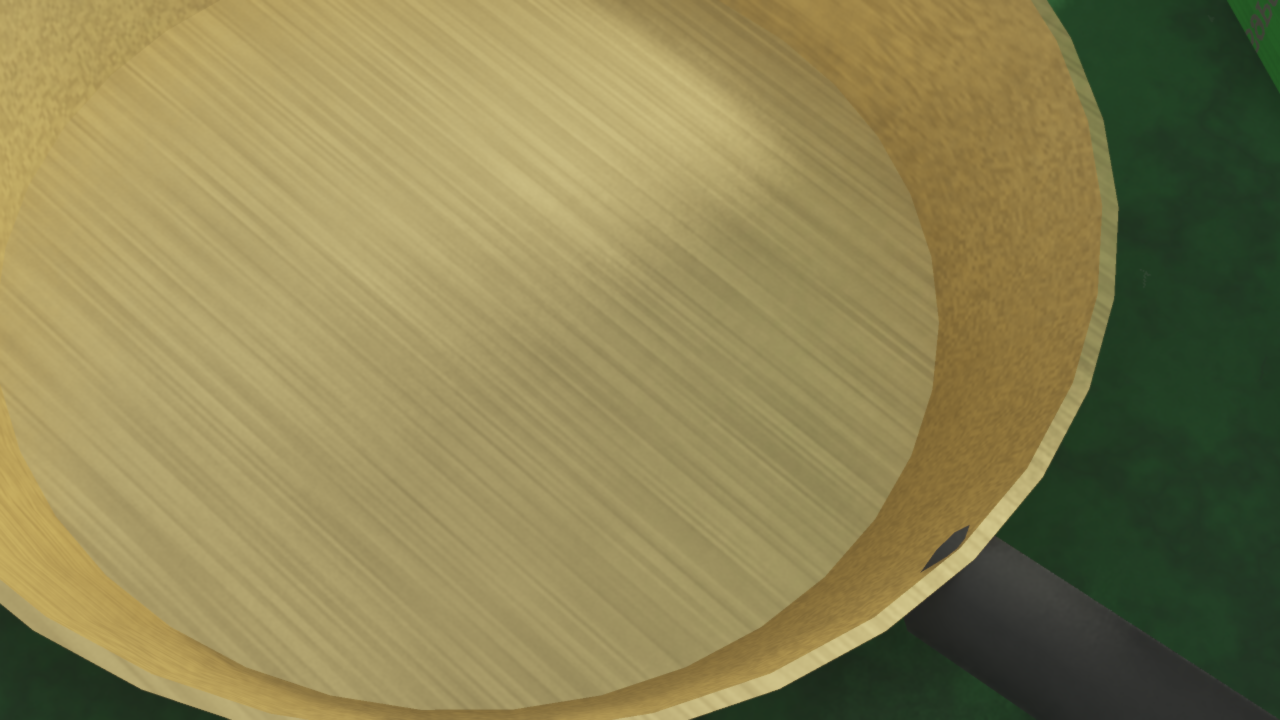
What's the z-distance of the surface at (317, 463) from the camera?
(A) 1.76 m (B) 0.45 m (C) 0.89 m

B

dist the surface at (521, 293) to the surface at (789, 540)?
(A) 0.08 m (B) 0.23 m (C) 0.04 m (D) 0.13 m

A

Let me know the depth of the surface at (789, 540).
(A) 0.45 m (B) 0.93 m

A

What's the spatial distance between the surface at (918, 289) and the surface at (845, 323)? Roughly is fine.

0.02 m

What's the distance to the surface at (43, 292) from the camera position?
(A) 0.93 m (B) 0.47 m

B

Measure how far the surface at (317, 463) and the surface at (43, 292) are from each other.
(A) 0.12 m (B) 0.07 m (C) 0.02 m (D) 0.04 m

B

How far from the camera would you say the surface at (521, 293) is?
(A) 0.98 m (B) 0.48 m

B

